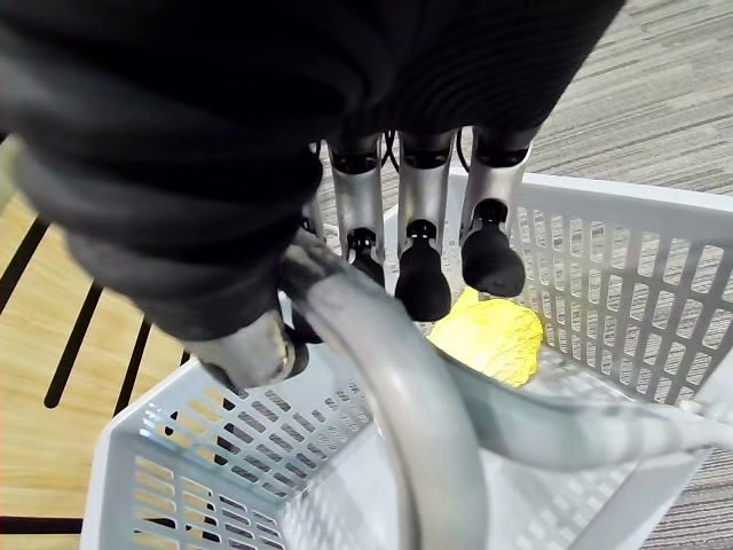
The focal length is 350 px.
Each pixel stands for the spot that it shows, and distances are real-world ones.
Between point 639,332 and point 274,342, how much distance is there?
0.911ft

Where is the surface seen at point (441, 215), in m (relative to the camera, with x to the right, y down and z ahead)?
(0.033, -0.029, 0.138)

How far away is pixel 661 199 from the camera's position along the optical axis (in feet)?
0.64

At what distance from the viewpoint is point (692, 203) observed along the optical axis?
0.19 meters

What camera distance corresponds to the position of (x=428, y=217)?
13.6cm

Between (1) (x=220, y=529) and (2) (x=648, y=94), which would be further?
(2) (x=648, y=94)

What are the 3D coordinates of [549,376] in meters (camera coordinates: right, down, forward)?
(0.194, 0.089, 0.353)

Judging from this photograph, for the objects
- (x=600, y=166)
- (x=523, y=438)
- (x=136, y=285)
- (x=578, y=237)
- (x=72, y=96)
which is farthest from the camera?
(x=600, y=166)

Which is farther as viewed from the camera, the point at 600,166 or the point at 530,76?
the point at 600,166

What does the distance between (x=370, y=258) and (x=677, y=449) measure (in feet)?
0.62

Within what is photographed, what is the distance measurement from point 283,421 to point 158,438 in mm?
106

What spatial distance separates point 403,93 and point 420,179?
0.186 feet

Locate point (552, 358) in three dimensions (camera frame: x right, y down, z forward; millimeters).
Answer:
(202, 72, 362)

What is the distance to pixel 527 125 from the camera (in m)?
0.09

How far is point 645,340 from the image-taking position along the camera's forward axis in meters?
0.25

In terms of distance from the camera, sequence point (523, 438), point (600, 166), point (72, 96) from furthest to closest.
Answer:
point (600, 166) → point (523, 438) → point (72, 96)

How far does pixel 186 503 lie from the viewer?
0.28m

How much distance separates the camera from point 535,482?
30.7 cm

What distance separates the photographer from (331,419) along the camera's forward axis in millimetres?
363

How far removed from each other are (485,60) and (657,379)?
0.993ft

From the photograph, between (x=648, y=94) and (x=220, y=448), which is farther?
(x=648, y=94)

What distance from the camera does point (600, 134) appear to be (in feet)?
2.44

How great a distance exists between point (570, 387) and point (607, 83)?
0.84 m
